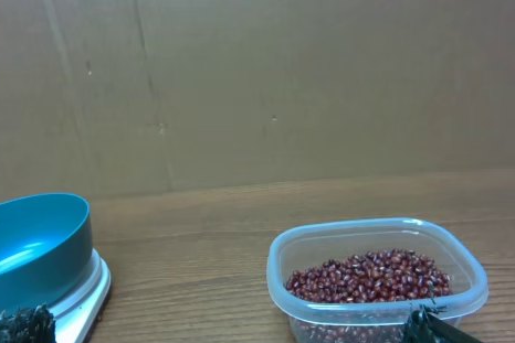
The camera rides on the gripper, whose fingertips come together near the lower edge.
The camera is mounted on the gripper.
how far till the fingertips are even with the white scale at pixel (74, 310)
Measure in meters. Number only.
0.201
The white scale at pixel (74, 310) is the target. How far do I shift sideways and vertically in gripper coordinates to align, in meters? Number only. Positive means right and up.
[-0.155, -0.177]
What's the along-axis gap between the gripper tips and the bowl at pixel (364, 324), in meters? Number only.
0.113
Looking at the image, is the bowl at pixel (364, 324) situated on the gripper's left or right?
right
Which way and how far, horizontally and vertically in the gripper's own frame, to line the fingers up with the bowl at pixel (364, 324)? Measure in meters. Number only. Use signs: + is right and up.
[0.090, -0.108]
